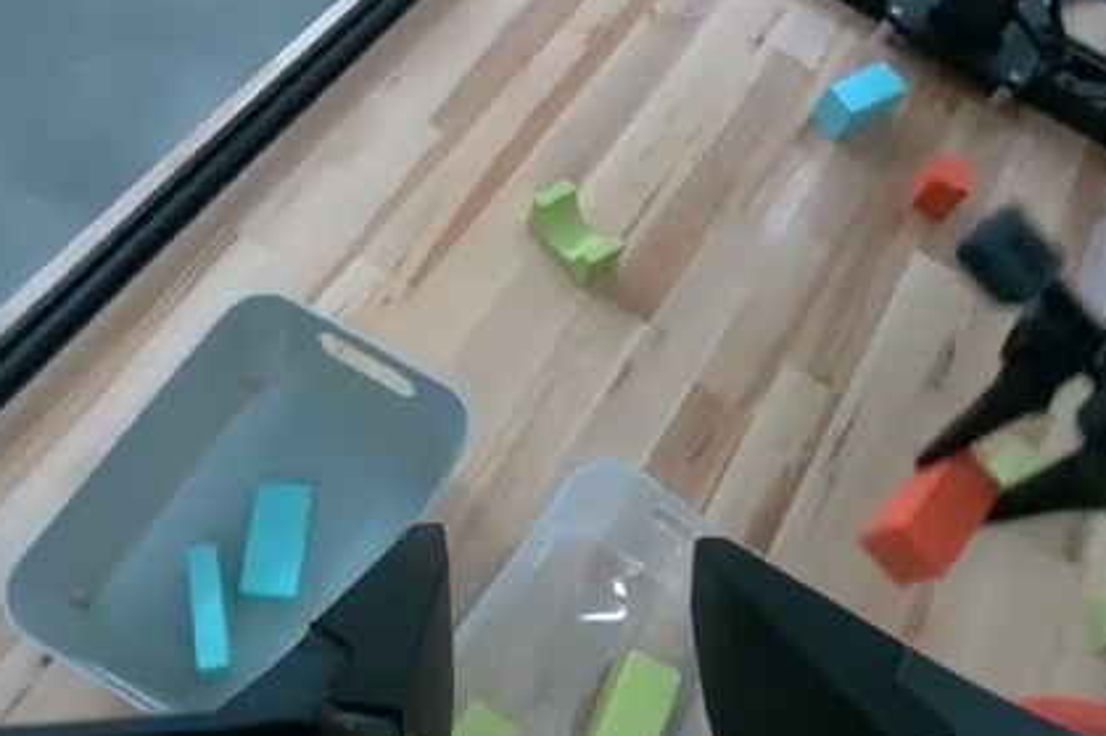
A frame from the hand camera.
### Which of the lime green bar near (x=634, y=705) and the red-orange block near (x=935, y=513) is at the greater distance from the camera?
The lime green bar sits farther back.

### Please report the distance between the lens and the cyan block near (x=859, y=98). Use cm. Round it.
Roughly 63 centimeters.

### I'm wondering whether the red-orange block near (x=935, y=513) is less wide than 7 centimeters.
Yes

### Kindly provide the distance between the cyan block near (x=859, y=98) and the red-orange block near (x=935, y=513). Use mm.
~388 millimeters

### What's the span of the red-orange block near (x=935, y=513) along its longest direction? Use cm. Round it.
My estimate is 7 centimeters.

